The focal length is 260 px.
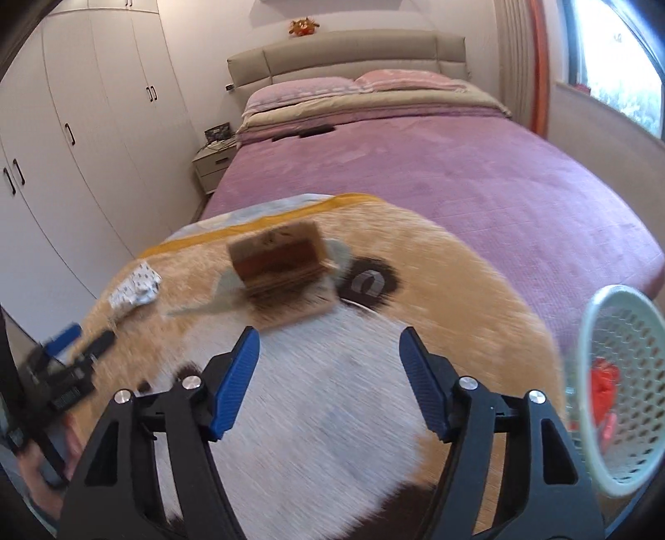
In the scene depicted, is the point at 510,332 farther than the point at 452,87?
No

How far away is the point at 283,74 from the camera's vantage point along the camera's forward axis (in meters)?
1.445

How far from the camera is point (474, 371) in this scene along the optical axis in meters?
0.147

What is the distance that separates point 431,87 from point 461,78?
2.402 ft

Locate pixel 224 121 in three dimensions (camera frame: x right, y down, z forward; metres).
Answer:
(-0.925, -1.284, 1.798)

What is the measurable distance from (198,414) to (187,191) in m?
2.038

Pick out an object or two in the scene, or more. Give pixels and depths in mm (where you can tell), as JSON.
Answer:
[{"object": "blanket", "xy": [333, 416], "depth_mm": 150}, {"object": "brown packet", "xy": [284, 269], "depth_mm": 212}, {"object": "pale green mesh basket", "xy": [602, 482]}, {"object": "white wrapper", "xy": [134, 291], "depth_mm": 235}]

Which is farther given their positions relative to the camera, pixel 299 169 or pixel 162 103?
pixel 162 103

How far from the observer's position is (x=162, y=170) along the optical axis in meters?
1.358

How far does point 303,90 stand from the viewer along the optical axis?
1.221m

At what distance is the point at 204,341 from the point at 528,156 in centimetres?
123.7

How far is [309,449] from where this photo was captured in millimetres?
136

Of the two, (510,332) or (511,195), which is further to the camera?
(511,195)

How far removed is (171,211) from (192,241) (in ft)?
4.913

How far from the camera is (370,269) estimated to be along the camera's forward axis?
22.1 centimetres

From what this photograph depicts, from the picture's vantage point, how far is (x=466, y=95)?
114.8 cm

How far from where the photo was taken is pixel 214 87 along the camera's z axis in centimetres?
155.1

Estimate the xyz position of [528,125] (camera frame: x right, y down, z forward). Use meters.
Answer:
(1.658, -1.221, 1.410)
